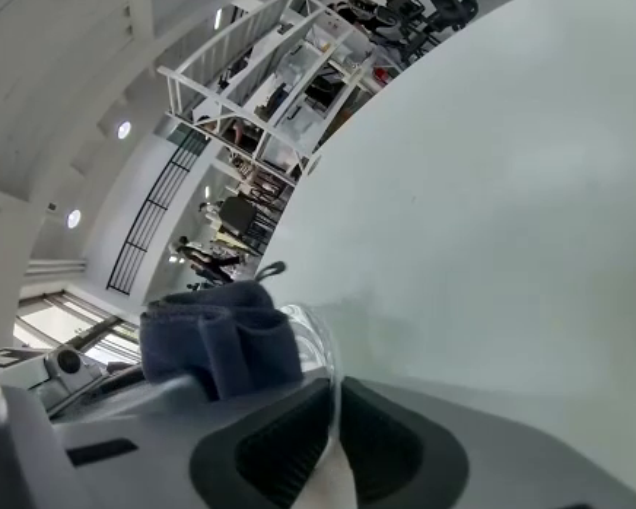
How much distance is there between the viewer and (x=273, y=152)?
201.6cm

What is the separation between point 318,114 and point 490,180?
6.918ft

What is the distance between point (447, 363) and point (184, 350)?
0.12 metres

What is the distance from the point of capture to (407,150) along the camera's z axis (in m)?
0.19

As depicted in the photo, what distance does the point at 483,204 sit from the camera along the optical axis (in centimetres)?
10.3

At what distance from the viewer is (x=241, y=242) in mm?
3003

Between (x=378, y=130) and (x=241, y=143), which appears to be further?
(x=241, y=143)

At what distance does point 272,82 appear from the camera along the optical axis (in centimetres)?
198.1

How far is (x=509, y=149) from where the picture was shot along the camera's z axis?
0.322 ft

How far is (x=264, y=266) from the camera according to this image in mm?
488

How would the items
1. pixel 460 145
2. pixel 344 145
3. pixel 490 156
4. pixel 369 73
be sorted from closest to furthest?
pixel 490 156 < pixel 460 145 < pixel 344 145 < pixel 369 73

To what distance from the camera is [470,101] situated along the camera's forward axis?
0.14 meters

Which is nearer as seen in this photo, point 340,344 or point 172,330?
point 172,330

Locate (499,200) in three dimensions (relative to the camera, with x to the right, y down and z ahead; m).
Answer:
(0.096, -0.031, 0.095)

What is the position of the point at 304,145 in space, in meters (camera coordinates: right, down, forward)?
(-0.124, -0.926, 1.772)

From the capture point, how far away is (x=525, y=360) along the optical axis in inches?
2.17

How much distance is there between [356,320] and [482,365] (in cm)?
9.3

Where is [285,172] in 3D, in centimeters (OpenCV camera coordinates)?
(-35.1, -86.6, 226.8)

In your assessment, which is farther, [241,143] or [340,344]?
[241,143]

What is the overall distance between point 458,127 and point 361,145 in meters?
0.18

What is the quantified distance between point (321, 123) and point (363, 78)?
67.57 inches

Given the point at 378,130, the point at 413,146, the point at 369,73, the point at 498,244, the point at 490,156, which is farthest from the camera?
the point at 369,73

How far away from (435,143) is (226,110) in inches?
81.43
